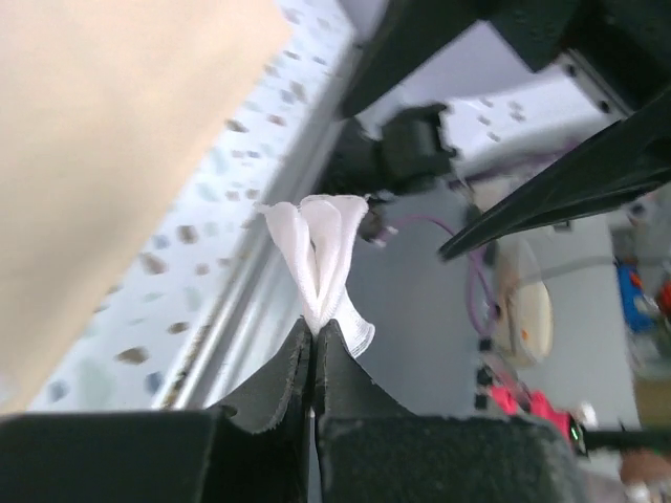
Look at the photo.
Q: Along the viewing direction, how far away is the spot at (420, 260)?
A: ~25.7 inches
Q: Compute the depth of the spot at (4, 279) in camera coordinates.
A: ~9.1 inches
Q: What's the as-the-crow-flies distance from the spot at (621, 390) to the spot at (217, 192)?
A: ~97.5 inches
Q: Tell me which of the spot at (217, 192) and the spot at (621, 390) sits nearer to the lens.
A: The spot at (217, 192)
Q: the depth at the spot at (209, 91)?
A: ~14.7 inches
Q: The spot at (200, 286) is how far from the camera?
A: ~13.2 inches
